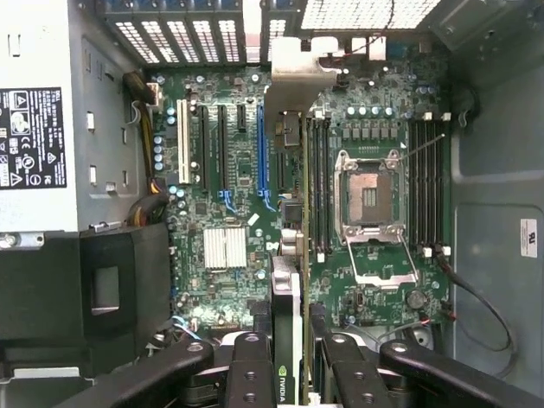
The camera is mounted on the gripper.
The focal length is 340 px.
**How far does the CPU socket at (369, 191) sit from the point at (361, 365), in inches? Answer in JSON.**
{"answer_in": 11.7}

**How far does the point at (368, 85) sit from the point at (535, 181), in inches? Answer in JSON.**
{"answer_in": 7.1}

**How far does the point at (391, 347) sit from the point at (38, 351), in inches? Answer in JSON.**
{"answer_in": 9.3}

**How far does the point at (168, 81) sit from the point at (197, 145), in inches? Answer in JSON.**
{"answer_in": 2.9}

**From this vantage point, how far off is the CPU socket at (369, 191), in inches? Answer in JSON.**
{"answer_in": 14.6}

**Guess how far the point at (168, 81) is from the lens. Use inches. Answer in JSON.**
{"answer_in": 14.2}

